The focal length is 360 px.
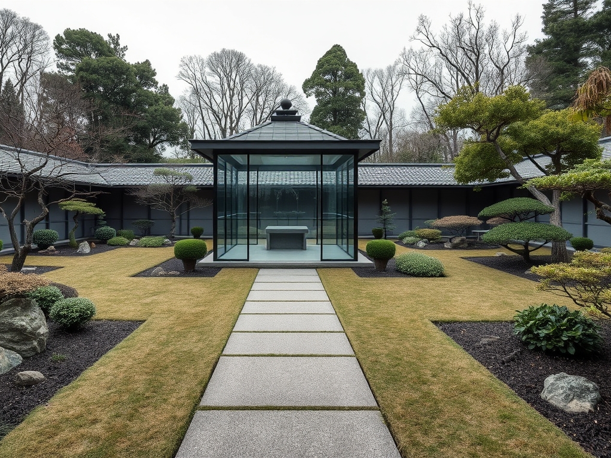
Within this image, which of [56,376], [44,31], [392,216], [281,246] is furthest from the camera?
[44,31]

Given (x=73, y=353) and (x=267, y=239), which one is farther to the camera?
(x=267, y=239)

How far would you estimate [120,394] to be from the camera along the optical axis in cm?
314

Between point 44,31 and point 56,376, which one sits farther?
point 44,31

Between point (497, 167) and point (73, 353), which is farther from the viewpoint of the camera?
point (497, 167)

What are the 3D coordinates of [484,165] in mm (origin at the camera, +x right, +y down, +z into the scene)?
(5043, -1805, 10587)

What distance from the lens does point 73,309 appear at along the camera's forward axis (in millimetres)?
4538

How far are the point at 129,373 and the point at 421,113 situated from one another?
97.2 feet

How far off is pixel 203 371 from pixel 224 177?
7564 mm

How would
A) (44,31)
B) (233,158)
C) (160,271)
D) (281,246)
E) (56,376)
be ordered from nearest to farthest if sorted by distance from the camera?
1. (56,376)
2. (160,271)
3. (233,158)
4. (281,246)
5. (44,31)

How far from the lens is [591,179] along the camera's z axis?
438 cm

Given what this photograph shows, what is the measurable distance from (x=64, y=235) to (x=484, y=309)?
16562 mm

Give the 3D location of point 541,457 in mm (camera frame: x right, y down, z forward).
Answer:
(1559, 1520, 2509)

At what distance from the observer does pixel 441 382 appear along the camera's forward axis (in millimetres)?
3560

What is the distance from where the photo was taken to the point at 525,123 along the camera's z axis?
31.3 ft

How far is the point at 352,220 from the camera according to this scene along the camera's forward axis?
10.5 metres

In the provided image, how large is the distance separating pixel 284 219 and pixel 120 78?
18033mm

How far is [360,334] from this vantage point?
15.9 ft

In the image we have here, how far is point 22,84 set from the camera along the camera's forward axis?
64.6 ft

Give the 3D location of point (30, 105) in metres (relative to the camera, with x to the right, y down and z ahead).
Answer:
(-13.23, -5.96, 16.51)

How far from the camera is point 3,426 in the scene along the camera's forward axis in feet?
8.45

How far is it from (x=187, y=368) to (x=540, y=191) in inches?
438

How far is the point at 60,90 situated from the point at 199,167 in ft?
27.0
